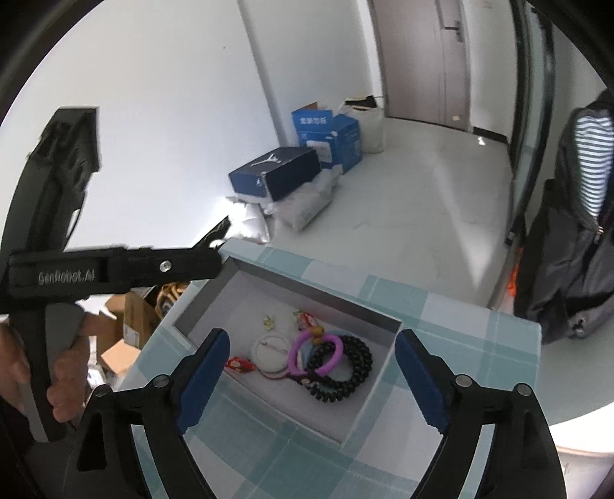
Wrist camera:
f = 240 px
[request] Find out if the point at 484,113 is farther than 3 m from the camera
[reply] No.
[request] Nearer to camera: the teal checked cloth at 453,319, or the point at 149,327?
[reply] The teal checked cloth at 453,319.
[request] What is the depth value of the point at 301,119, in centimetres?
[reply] About 110.8 cm.
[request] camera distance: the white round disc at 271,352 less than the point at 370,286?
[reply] Yes.
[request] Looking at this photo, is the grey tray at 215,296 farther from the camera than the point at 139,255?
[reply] Yes.
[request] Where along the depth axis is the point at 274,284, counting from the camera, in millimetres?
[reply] About 230 mm.
